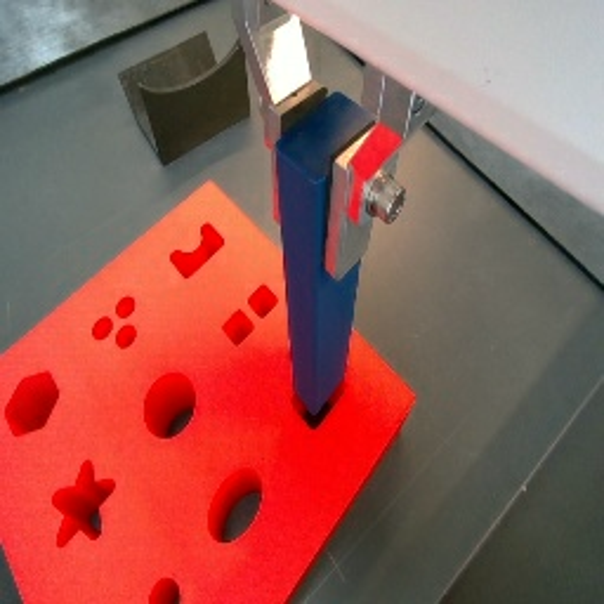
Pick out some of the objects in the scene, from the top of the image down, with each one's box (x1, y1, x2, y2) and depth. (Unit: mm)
- gray metal curved block: [120, 33, 250, 165]; 392 mm
- red shape sorter board: [0, 184, 413, 604]; 238 mm

